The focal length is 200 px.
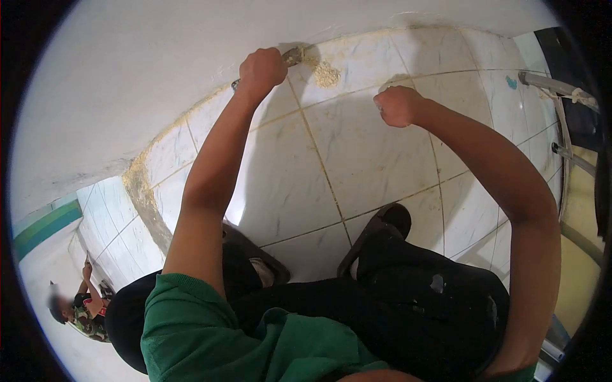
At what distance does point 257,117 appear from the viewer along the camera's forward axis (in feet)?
1.410

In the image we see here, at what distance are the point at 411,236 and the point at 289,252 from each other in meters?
0.356

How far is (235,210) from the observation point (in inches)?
19.52

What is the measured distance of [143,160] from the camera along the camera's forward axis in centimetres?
46.1

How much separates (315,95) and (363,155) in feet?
0.595

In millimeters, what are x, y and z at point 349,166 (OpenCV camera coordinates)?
(94, -60, 460)

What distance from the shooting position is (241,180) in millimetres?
471

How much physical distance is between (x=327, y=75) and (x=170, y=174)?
1.669ft

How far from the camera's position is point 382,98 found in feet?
1.023

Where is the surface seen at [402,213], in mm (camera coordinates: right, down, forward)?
(239, 56, 469)

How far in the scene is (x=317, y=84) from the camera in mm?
405

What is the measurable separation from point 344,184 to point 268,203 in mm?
195

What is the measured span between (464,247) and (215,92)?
0.919m

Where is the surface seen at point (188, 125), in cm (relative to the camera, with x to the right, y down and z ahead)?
(-32.9, -18.1, 43.5)

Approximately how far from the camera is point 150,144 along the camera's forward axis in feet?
1.473

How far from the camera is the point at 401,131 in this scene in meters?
0.434

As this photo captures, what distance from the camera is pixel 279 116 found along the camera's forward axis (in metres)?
0.430
